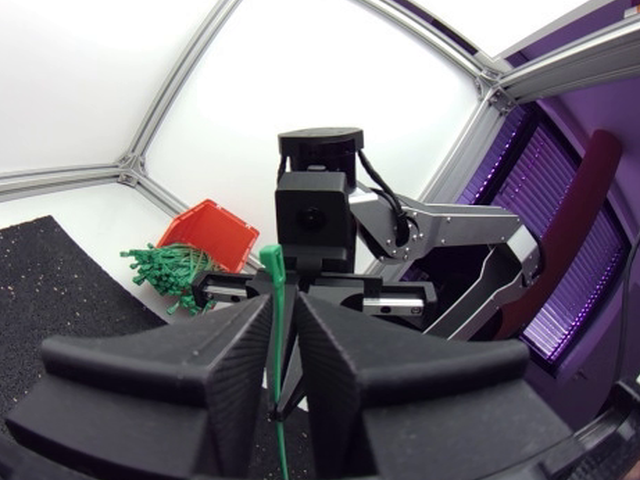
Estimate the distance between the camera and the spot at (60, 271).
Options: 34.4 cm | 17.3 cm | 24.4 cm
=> 34.4 cm
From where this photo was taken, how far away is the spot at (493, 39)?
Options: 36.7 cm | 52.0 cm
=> 52.0 cm
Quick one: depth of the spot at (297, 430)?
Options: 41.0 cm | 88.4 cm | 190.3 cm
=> 41.0 cm
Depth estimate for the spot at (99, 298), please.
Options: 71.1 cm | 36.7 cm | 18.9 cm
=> 36.7 cm
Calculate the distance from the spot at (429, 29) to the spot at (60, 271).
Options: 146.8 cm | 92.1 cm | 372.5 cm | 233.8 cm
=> 92.1 cm
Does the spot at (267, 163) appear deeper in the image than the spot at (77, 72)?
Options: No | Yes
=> Yes
